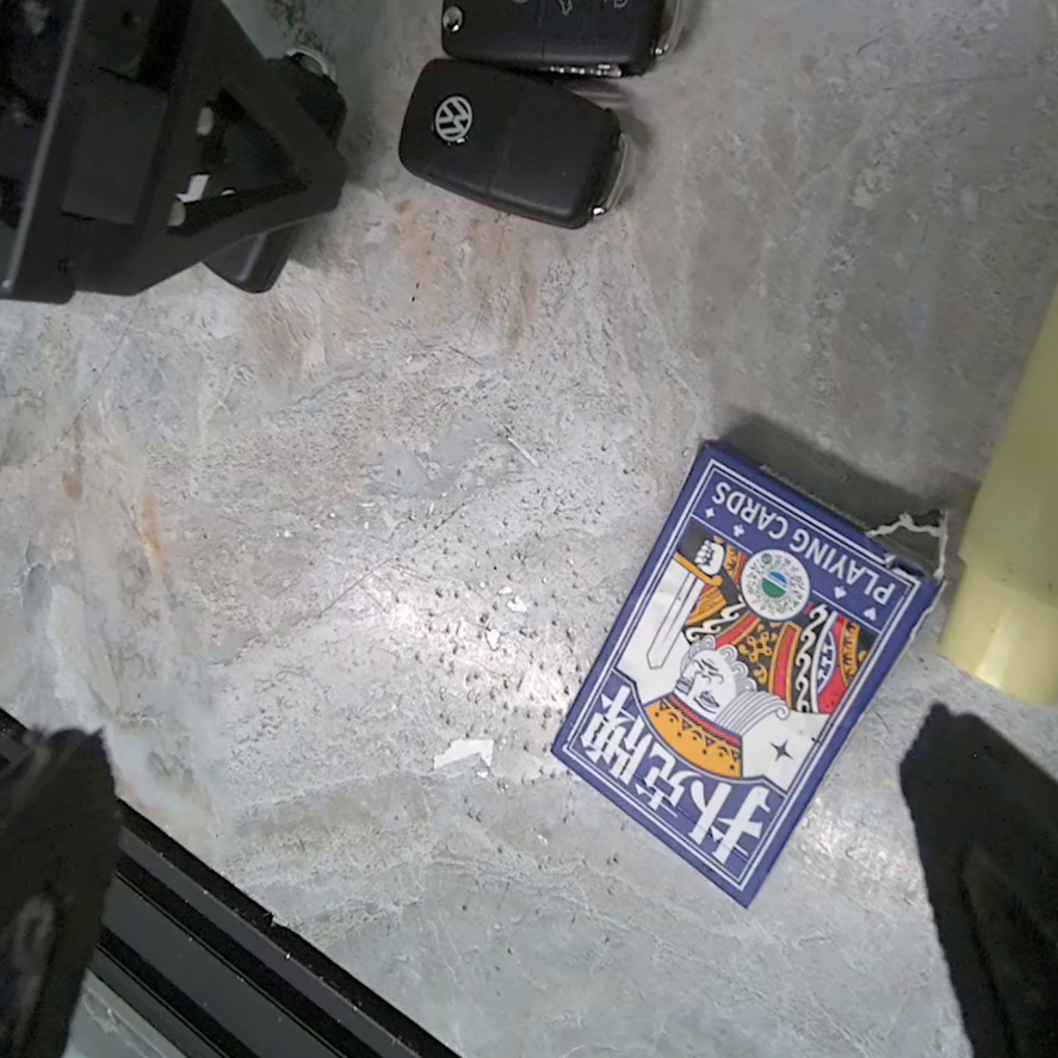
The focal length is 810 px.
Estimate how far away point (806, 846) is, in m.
0.20
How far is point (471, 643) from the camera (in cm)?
24.2
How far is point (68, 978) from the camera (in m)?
0.08
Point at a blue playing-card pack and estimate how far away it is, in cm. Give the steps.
Position in the image: (771, 617)
Opposite edges: (638, 820), (826, 509)
Apparent size = sqrt((826 - 638)^2 + (820 - 509)^2) = 363 px
Real size: about 8.6 cm
Depth = focal length * real size / apparent size = 810 * 8.6 / 363 = 19.2 cm
